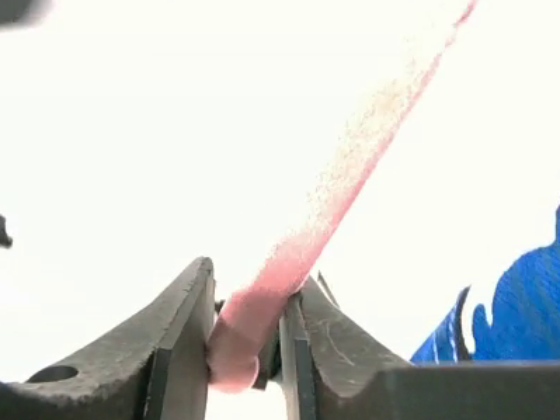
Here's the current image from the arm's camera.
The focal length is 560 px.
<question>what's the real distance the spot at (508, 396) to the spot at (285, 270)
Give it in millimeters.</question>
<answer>approx. 91 mm</answer>
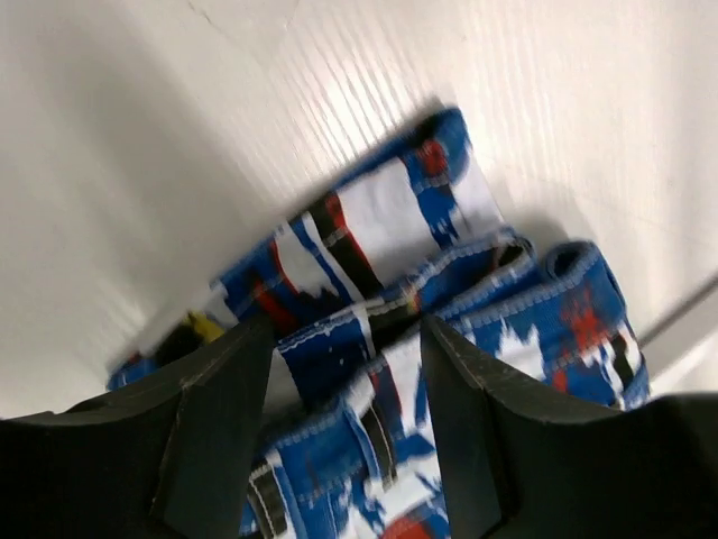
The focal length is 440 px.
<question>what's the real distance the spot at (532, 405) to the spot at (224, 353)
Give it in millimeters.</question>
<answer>approx. 69 mm</answer>
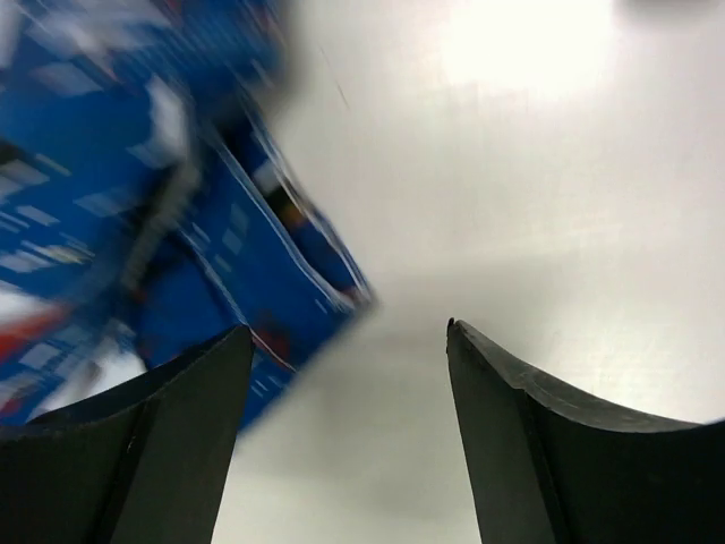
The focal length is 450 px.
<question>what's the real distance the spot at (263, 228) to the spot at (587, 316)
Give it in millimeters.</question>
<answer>approx. 139 mm</answer>
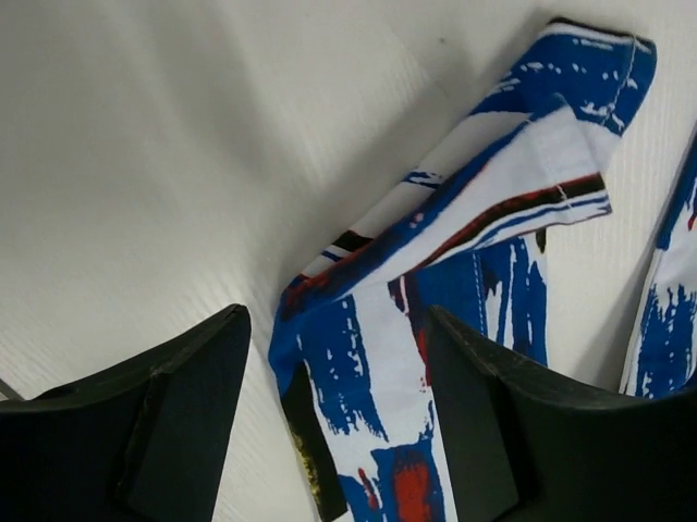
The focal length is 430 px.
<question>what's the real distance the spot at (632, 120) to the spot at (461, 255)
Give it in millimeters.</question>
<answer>approx. 95 mm</answer>
